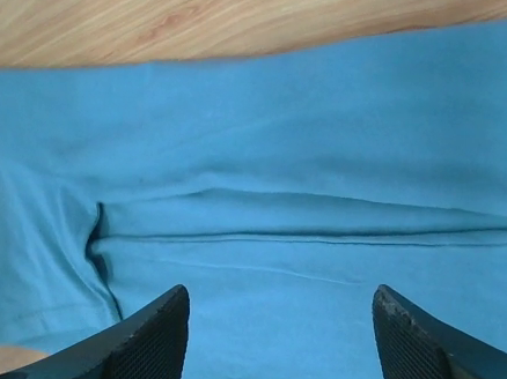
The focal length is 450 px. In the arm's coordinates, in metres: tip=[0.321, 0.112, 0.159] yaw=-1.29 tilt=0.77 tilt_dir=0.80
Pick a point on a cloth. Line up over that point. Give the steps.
Cloth: at (382, 171)
Going straight down, the gripper lands at: (385, 225)
Gap right in the image ≈ -0.003 m
Gap up in the image ≈ 0.033 m
Image right, in the arm's axes = (cos(yaw), sin(yaw)) = (cos(-1.29), sin(-1.29)) = (0.277, -0.961)
Image up, in the arm's axes = (-sin(yaw), cos(yaw)) = (0.961, 0.277)
Move = gap right * image right + gap up * image up = -0.003 * (0.277, -0.961) + 0.033 * (0.961, 0.277) = (0.031, 0.012) m
New position = tip + move = (0.321, 0.112) + (0.031, 0.012) = (0.352, 0.124) m
Distance to move = sqrt(0.031^2 + 0.012^2) = 0.033 m
Lined up already (within 0.02 m)? 0.033 >= 0.02, so no
